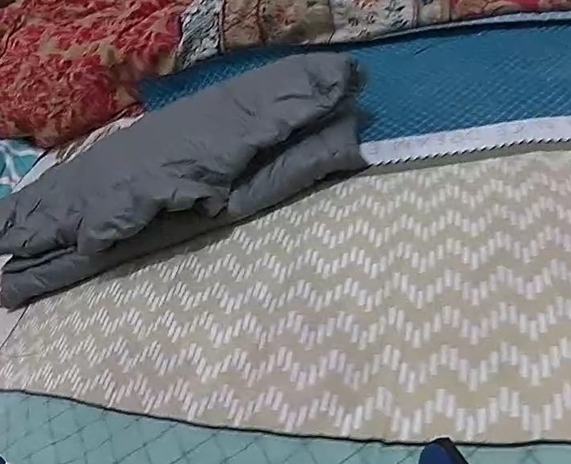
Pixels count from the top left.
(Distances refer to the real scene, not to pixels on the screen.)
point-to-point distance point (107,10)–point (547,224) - 0.980 m
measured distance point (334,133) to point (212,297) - 0.202 m
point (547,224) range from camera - 0.345 m
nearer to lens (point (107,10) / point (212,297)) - point (212,297)
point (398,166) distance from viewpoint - 0.479 m
